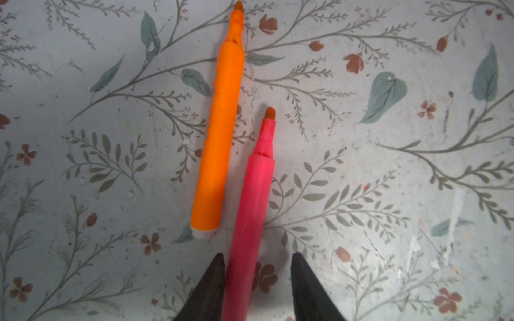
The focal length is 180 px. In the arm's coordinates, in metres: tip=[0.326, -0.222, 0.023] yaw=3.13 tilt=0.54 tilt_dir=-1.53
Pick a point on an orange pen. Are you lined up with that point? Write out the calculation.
Orange pen: at (220, 133)
Where the gripper would land: (255, 264)
Error right in the picture ≈ -0.019 m
Error up in the picture ≈ 0.065 m
Picture right, in the arm's axes = (cos(yaw), sin(yaw)) = (cos(3.13), sin(3.13)) = (-1.000, 0.012)
Picture up, in the arm's axes = (-sin(yaw), cos(yaw)) = (-0.012, -1.000)
Move = error right × picture right + error up × picture up = -0.019 × (-1.000, 0.012) + 0.065 × (-0.012, -1.000) = (0.018, -0.065) m
Target = tip + move = (0.326, -0.222) + (0.018, -0.065) = (0.344, -0.287) m
Length of the move = √(0.018² + (-0.065)²) = 0.067 m
Lined up (within 0.02 m)? 0.067 ≥ 0.02, so no
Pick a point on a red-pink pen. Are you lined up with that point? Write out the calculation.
Red-pink pen: at (241, 222)
Where the gripper would land: (255, 264)
Error right in the picture ≈ -0.007 m
Error up in the picture ≈ 0.021 m
Picture right, in the arm's axes = (cos(yaw), sin(yaw)) = (cos(3.13), sin(3.13)) = (-1.000, 0.012)
Picture up, in the arm's axes = (-sin(yaw), cos(yaw)) = (-0.012, -1.000)
Move = error right × picture right + error up × picture up = -0.007 × (-1.000, 0.012) + 0.021 × (-0.012, -1.000) = (0.007, -0.021) m
Target = tip + move = (0.326, -0.222) + (0.007, -0.021) = (0.333, -0.243) m
Length of the move = √(0.007² + (-0.021)²) = 0.022 m
Lined up (within 0.02 m)? 0.022 ≥ 0.02, so no
